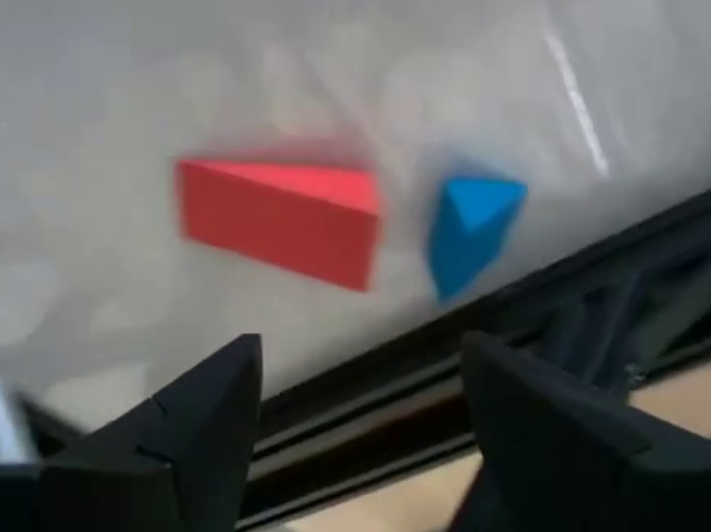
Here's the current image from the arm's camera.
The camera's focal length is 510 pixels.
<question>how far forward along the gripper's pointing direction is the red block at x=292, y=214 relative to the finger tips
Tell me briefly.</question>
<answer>About 59 millimetres, forward only.</answer>
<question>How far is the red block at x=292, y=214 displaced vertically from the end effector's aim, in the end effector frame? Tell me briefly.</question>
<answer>You need 17 millimetres up.</answer>
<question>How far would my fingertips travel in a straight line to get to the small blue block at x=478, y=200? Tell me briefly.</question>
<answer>Looks like 74 millimetres.</answer>
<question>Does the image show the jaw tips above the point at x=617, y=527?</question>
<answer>Yes.</answer>
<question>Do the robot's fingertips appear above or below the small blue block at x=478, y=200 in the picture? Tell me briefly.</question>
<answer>The robot's fingertips appear below the small blue block at x=478, y=200 in the picture.</answer>
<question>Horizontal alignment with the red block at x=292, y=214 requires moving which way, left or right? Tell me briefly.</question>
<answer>That's left.</answer>
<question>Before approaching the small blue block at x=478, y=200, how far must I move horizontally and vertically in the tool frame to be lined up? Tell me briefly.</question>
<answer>The gripper should go 37 millimetres right and 21 millimetres up.</answer>
